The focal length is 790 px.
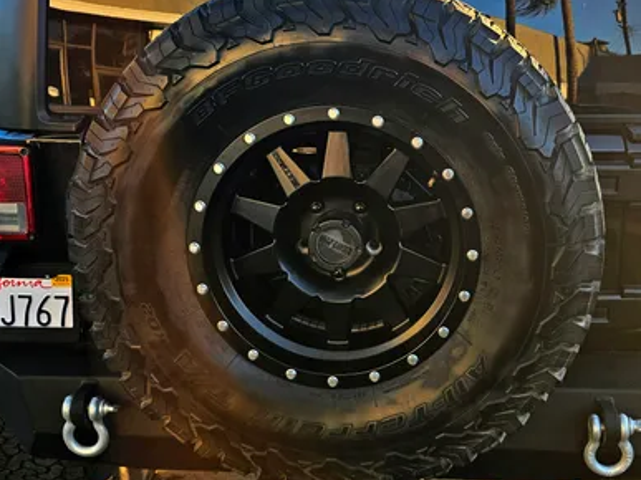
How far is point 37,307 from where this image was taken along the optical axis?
2.10 m

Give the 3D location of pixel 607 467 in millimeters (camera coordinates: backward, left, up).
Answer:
(-1940, -703, -556)

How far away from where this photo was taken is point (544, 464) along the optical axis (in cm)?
202

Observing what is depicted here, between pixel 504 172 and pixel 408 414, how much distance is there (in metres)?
0.59

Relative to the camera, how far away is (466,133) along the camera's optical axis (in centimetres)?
165

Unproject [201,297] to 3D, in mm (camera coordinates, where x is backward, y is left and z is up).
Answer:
(-1818, 267, -127)

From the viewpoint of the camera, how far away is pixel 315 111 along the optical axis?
170 centimetres

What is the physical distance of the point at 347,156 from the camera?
177 cm

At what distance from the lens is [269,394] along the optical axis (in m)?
1.84

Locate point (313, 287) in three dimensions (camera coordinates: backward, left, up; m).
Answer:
(-1.85, 0.01, -0.11)

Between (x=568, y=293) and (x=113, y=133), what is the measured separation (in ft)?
3.45

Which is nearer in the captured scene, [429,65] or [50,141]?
[429,65]

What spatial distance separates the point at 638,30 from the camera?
6.41 feet

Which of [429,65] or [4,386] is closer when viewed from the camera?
[429,65]

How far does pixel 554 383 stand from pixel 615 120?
71 cm

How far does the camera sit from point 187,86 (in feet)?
5.54

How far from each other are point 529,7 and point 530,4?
1 cm

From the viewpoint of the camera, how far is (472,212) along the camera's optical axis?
1.70 m

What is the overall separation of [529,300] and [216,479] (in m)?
1.69

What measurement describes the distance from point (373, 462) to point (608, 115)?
1.06m

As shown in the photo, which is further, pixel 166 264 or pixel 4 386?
pixel 4 386
